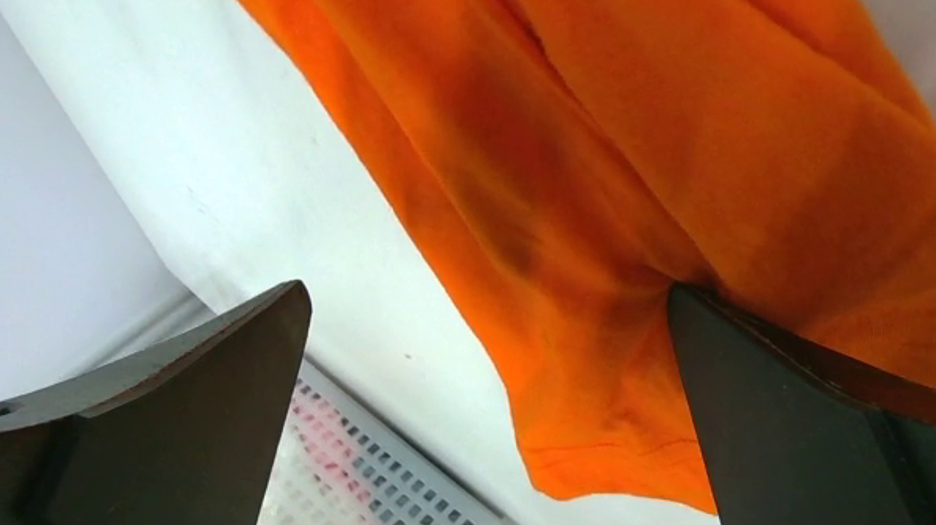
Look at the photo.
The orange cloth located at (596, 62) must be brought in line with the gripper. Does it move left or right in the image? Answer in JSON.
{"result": "left"}
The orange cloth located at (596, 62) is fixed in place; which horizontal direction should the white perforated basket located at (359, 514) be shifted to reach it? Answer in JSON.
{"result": "right"}
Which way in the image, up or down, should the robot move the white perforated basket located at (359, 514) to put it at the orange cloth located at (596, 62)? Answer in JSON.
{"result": "up"}
